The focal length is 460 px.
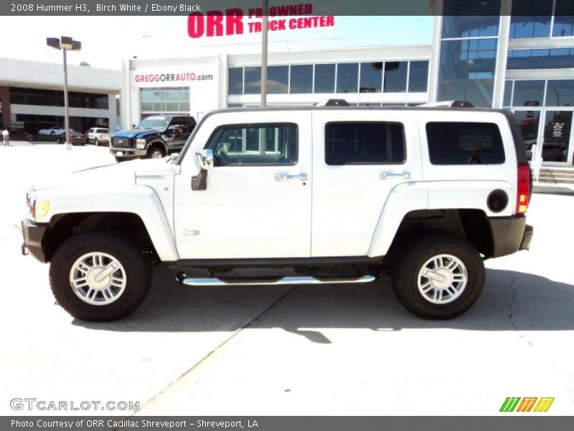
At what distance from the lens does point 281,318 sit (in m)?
4.32

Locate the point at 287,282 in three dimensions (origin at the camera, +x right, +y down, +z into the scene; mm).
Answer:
(3, 595, 4039)

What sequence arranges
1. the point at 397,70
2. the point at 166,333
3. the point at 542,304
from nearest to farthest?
the point at 166,333
the point at 542,304
the point at 397,70

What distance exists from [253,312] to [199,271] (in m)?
1.13

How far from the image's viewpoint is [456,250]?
4.18 meters

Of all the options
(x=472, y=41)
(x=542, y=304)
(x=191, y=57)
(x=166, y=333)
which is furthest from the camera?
(x=191, y=57)

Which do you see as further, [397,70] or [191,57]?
[191,57]

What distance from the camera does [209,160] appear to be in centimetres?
373

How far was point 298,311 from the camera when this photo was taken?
4.52 m

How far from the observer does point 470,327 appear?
4168mm

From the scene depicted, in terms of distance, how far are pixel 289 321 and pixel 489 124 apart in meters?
2.62

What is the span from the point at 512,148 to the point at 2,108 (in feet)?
207

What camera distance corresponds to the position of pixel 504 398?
3.04 meters

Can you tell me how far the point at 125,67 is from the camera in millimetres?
34031

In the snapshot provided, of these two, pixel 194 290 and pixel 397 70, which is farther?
pixel 397 70

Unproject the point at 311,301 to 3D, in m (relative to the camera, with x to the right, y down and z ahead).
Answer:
(0.26, 0.91, 4.82)

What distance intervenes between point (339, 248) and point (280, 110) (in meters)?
1.37

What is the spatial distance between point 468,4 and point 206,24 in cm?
2039

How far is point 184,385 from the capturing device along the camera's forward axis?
3148 millimetres

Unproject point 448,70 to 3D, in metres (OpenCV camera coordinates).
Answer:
(6.89, -6.22, 19.47)

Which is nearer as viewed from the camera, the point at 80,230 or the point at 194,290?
the point at 80,230

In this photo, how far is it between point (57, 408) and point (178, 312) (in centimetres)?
160

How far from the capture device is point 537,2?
18484mm
